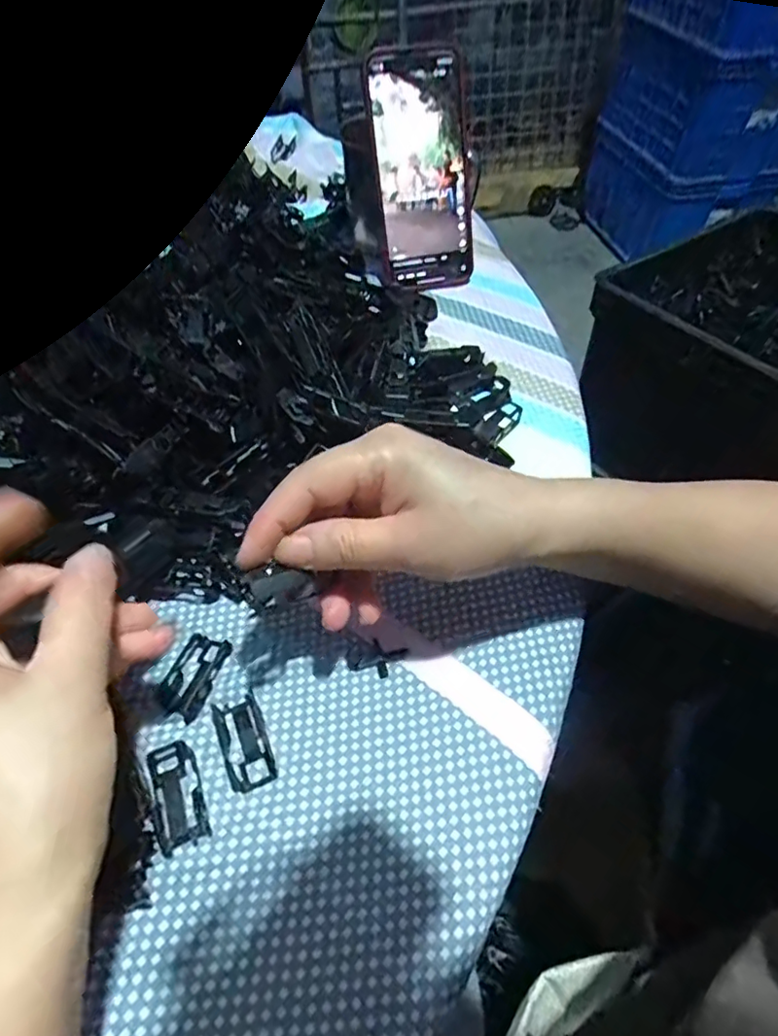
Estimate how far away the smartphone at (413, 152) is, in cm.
43.2
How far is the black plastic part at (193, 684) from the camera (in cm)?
26.6
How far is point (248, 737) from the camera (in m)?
0.244
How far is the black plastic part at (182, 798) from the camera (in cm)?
23.2
